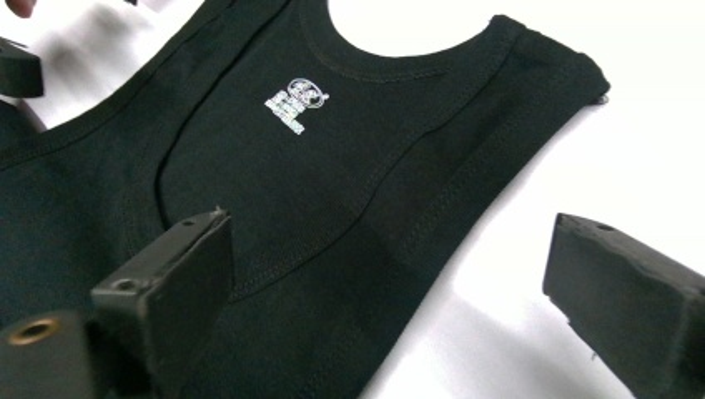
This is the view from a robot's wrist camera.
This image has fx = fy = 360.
Input: Identify whichever of pixel column 72, row 130 and pixel column 328, row 147 lies farther from the camera. Reply in plain English.
Output: Comparing pixel column 328, row 147 and pixel column 72, row 130, the more distant object is pixel column 72, row 130.
Input: Identify whichever of pixel column 163, row 60 and pixel column 489, row 270 lies farther from the camera. Reply in plain English.
Output: Comparing pixel column 489, row 270 and pixel column 163, row 60, the more distant object is pixel column 163, row 60.
Input: Distance of pixel column 433, row 192 relative to pixel column 621, row 62? (Unit: inches) A rough figure will do. Reply in plain English.
Output: From pixel column 621, row 62 to pixel column 433, row 192 it is 3 inches.
Input: Does the gap between the lens and pixel column 621, row 62 exceed 10 inches? (yes/no)
Output: No
